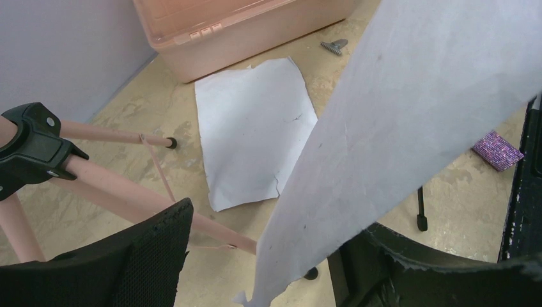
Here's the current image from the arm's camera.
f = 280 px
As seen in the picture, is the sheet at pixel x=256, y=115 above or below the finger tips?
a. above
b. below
a. above
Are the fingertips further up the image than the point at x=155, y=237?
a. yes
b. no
a. yes
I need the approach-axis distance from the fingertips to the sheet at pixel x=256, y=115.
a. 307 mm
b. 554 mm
a. 307 mm
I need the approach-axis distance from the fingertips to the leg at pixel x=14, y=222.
7 mm
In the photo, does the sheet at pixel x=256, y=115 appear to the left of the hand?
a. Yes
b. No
a. Yes
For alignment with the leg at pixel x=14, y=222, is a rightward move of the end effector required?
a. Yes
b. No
b. No
